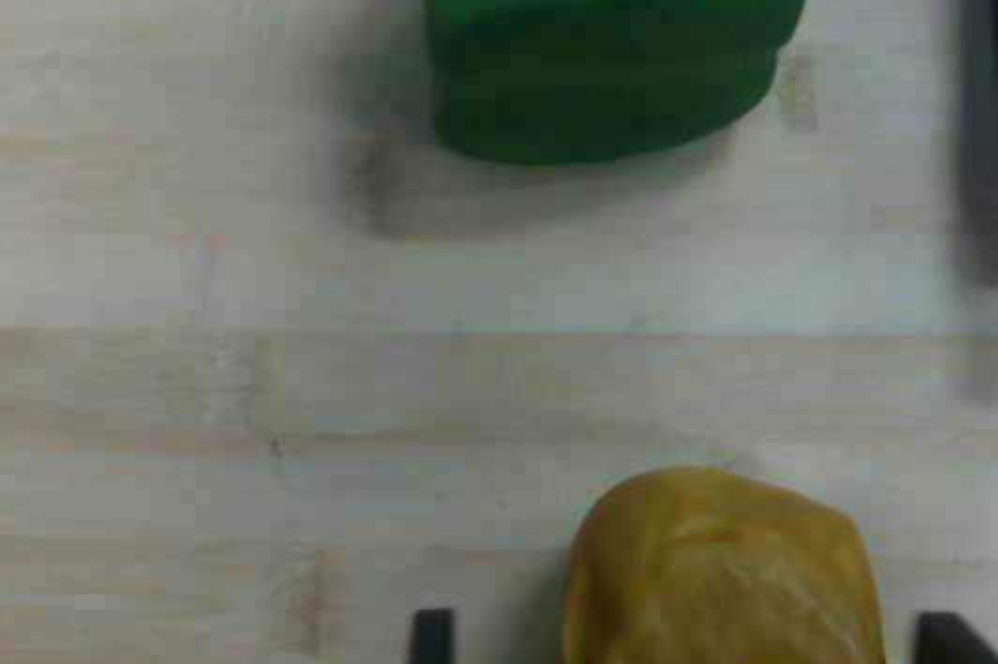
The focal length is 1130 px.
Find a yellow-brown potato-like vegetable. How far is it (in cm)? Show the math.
Position in the image: (726, 653)
Endpoints: (561, 649), (882, 644)
Span in the image = sqrt((882 - 561)^2 + (649 - 644)^2) = 321 px
Real span ≈ 5.2 cm
Distance from the camera = focal length * real span / span in the image = 1130 * 5.2 / 321 = 18.3 cm
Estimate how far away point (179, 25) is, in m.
0.27
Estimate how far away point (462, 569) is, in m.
0.24
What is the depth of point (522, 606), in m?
0.24
